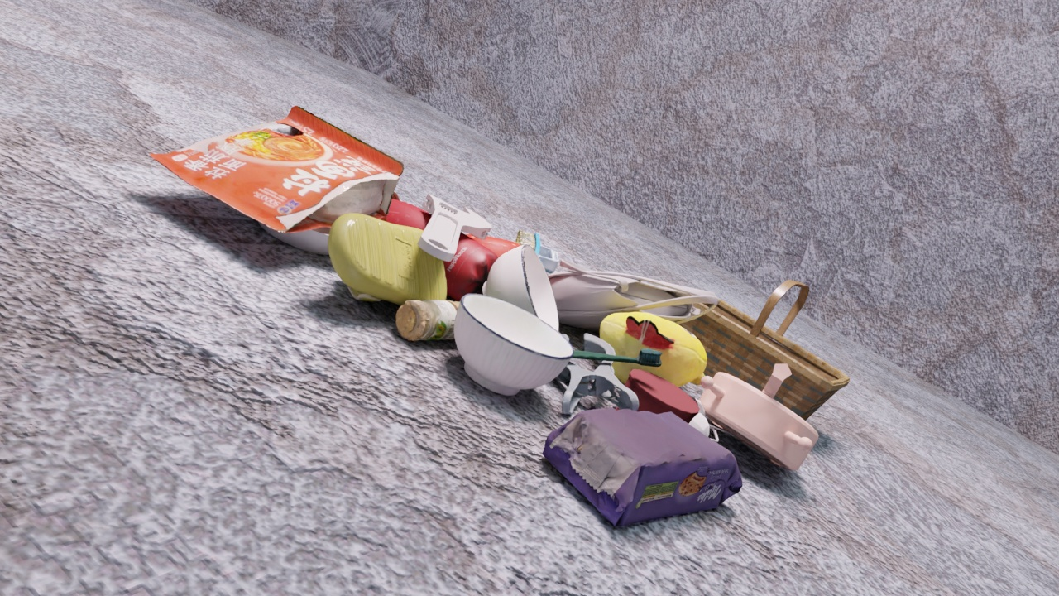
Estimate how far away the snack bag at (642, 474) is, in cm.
65.8
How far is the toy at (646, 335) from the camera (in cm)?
93.6
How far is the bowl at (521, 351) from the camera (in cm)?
72.2
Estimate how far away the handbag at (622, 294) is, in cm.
100.7
